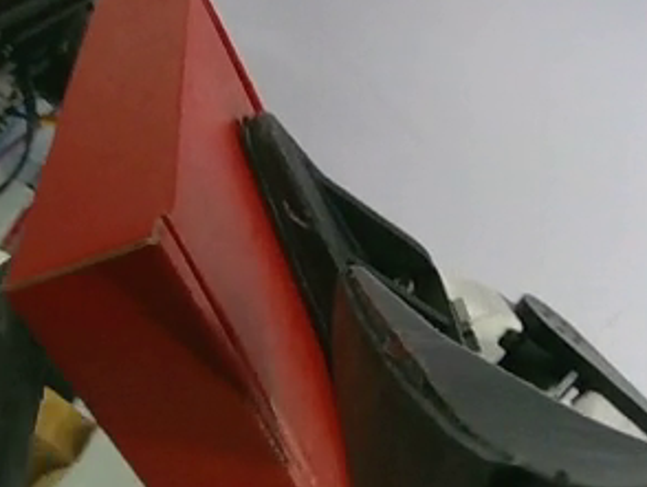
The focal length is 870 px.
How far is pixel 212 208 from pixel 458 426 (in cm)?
7.4

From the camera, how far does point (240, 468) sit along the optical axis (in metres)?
0.144

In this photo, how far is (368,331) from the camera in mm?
118

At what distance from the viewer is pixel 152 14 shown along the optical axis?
7.74 inches

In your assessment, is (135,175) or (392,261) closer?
(135,175)

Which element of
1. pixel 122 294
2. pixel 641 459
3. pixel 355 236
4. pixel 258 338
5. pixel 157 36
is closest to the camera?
pixel 641 459

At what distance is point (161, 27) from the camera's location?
187 mm

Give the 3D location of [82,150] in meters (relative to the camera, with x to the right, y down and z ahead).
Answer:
(-0.042, -0.016, 0.147)

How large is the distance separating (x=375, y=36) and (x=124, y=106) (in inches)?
25.85

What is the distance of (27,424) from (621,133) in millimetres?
750

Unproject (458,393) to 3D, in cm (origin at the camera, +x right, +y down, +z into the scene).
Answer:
(1.3, 1.5, 9.2)

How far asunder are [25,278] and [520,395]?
0.067 m

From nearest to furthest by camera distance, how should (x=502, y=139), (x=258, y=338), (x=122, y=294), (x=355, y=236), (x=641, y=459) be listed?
(x=641, y=459) < (x=122, y=294) < (x=258, y=338) < (x=355, y=236) < (x=502, y=139)

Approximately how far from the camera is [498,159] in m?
0.828

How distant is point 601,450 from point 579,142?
2.538 feet

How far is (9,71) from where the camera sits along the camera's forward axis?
1.406 ft

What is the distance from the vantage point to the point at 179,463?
142 millimetres

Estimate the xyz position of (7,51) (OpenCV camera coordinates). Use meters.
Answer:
(-0.157, -0.095, 0.411)

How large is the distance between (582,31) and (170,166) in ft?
2.305

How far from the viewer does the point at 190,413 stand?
13.6cm

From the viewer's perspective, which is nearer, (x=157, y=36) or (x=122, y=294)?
(x=122, y=294)

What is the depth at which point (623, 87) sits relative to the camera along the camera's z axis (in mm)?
785

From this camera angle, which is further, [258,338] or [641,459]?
[258,338]
